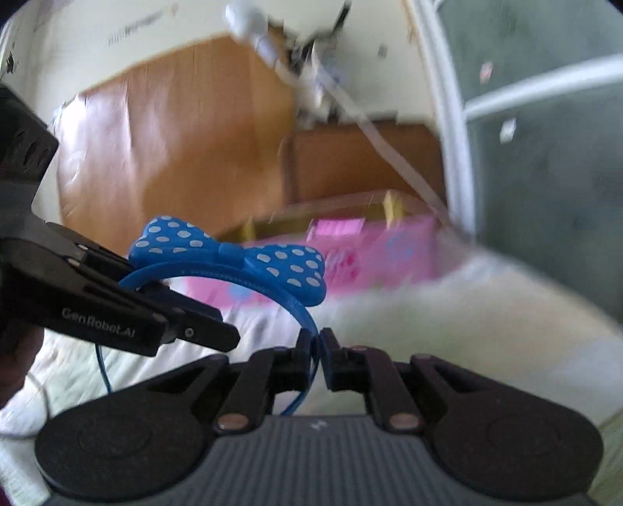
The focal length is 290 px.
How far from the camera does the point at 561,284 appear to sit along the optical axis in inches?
12.49

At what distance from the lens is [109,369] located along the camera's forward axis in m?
0.209

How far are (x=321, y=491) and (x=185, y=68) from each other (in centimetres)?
77.6

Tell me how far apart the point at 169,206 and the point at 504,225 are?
72.3 centimetres

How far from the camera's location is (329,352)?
0.101 meters

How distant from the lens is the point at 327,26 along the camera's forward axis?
1.698ft

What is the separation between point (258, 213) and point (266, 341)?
0.463 meters

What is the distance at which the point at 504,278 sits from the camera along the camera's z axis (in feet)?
0.808

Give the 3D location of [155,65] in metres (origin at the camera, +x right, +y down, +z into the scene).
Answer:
(-0.411, -0.514, 0.511)

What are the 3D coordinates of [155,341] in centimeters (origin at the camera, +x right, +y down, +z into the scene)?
(-5.8, 2.6, 9.0)

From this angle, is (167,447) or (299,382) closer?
(167,447)

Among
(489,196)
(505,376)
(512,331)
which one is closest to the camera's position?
(505,376)

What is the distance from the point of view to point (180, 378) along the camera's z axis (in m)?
0.073

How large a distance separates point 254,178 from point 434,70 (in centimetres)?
49.2

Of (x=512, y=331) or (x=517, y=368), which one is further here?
(x=512, y=331)

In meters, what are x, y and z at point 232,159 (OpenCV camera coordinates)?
(-0.189, -0.243, 0.594)

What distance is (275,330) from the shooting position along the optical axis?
0.803 feet

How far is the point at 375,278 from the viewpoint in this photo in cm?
30.1

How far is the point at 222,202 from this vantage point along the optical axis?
62.9 centimetres

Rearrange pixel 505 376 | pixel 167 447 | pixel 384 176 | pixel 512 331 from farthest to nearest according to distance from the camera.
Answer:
pixel 384 176, pixel 512 331, pixel 505 376, pixel 167 447

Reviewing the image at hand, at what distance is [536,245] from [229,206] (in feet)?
2.046

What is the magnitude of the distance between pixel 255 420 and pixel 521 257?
1.714 ft
